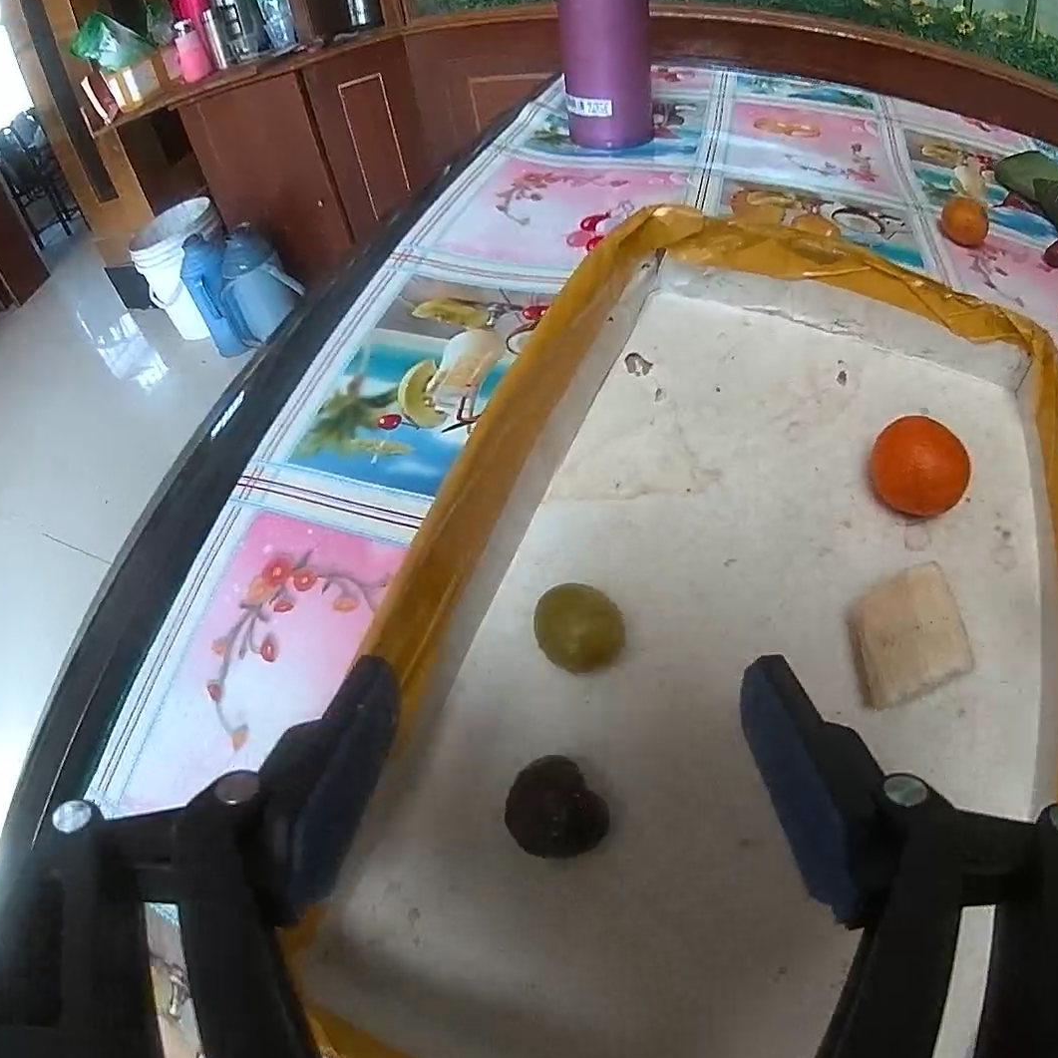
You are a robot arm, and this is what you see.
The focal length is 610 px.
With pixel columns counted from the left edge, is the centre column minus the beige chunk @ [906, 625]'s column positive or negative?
negative
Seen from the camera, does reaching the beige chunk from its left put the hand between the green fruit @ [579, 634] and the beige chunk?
yes
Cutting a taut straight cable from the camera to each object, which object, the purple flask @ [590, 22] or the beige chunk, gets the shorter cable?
the beige chunk
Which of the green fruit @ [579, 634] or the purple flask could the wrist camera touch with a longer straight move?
the purple flask
